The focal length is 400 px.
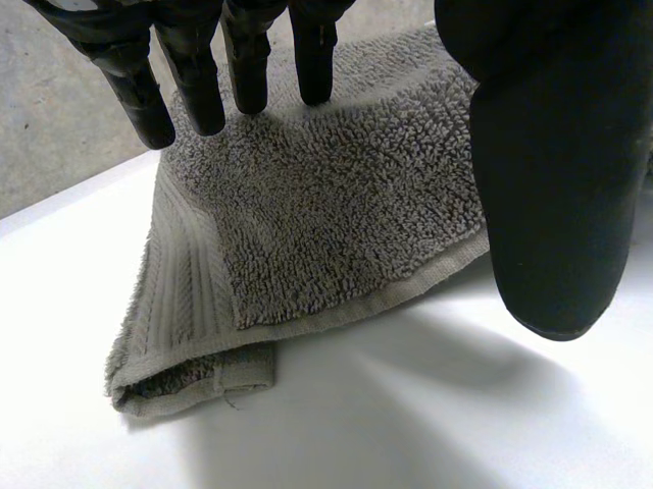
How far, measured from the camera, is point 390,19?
0.852 metres

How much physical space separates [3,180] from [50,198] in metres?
0.061

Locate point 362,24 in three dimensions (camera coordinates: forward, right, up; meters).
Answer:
(0.821, 0.073, 0.461)

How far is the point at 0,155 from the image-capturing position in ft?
1.856

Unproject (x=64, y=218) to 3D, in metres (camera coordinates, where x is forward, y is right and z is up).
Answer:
(0.458, -0.303, 0.034)

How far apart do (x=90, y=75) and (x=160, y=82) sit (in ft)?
0.327

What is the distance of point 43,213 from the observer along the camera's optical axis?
52.3cm

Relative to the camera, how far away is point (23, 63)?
0.552 metres

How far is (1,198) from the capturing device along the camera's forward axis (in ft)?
1.901

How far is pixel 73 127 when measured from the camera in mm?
603

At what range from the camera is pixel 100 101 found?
61.2cm

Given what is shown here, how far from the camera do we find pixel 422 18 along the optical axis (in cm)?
89.9

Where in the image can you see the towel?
(328, 213)
